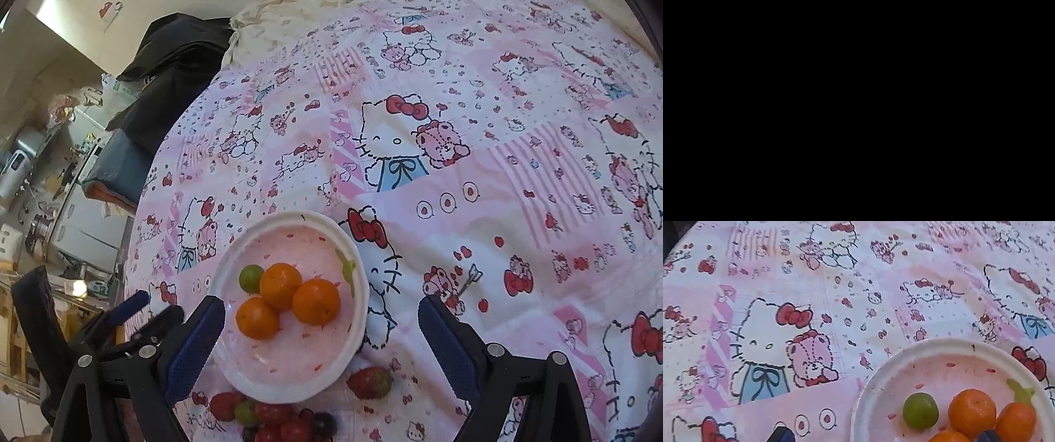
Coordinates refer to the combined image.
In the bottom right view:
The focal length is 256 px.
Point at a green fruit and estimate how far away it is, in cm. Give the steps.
Location: (920, 411)
Opposite edges: (911, 394), (928, 428)
Apparent size = √((928 - 911)² + (428 - 394)²) = 38 px
Physical size ≈ 3.3 cm
Depth = focal length · physical size / apparent size = 256 · 3.3 / 38 = 22.2 cm
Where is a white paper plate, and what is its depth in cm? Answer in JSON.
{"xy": [884, 382], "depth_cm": 22.9}
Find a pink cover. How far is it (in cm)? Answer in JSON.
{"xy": [841, 304], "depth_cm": 28.5}
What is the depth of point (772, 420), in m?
0.207
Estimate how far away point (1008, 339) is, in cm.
26.0
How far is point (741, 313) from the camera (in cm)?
25.9
